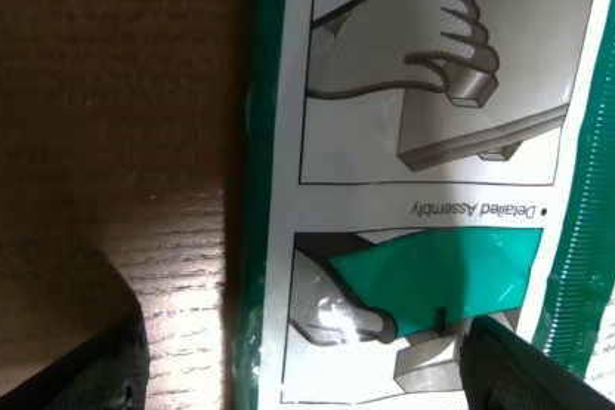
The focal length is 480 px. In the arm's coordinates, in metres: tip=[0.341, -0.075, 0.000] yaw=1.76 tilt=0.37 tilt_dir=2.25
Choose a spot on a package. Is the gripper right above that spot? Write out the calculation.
Package: at (481, 30)
Spot straight below the gripper: (296, 339)
Error right in the image ≈ 0.032 m
Error up in the image ≈ 0.060 m
Image right, in the arm's axes = (cos(yaw), sin(yaw)) = (cos(1.76), sin(1.76)) = (-0.188, 0.982)
Image up, in the arm's axes = (-sin(yaw), cos(yaw)) = (-0.982, -0.188)
Move = error right * image right + error up * image up = 0.032 * (-0.188, 0.982) + 0.060 * (-0.982, -0.188) = (-0.065, 0.020) m
Target = tip + move = (0.341, -0.075) + (-0.065, 0.020) = (0.276, -0.055) m
Distance to move = sqrt((-0.065)^2 + 0.020^2) = 0.068 m
Lined up (within 0.02 m)? 0.068 >= 0.02, so no
